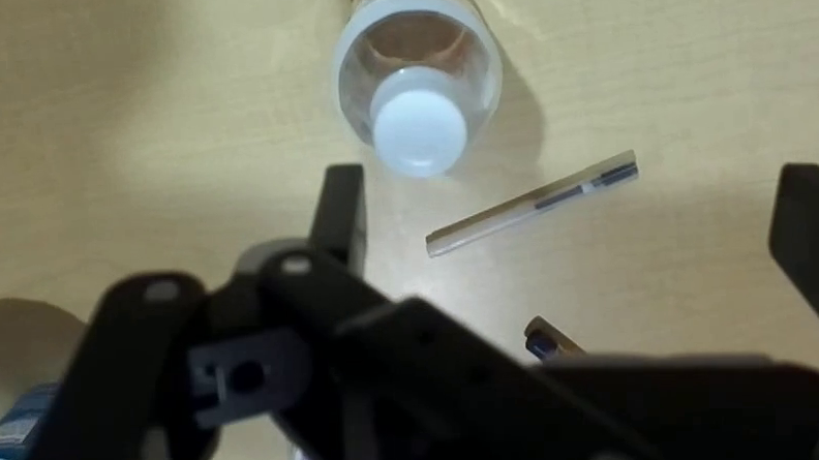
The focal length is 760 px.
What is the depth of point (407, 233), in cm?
48.0
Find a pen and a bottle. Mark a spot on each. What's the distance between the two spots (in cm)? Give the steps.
Pen: pixel (531, 203), depth ~ 47.5 cm
Bottle: pixel (415, 57), depth ~ 26.8 cm
Difference in the image plane ~ 10.1 cm
Depth difference = 47.5 - 26.8 = 20.7 cm
Straight-line distance = sqrt(difference in the image plane**2 + depth difference**2) = sqrt(10.1**2 + 20.7**2) = 23.0 cm
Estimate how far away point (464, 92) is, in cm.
25.8
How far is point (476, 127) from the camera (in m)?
0.26
